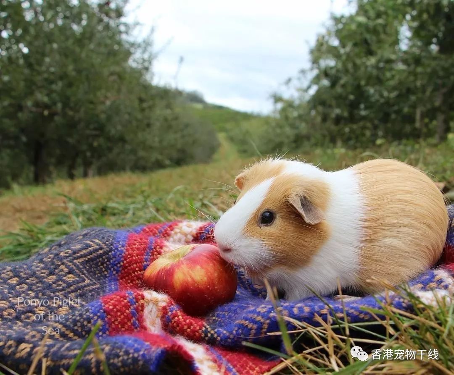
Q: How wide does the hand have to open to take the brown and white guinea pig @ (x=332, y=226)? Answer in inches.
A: 3.9 inches
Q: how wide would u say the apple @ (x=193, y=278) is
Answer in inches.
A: 2.9 inches
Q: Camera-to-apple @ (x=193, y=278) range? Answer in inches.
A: 18.8 inches
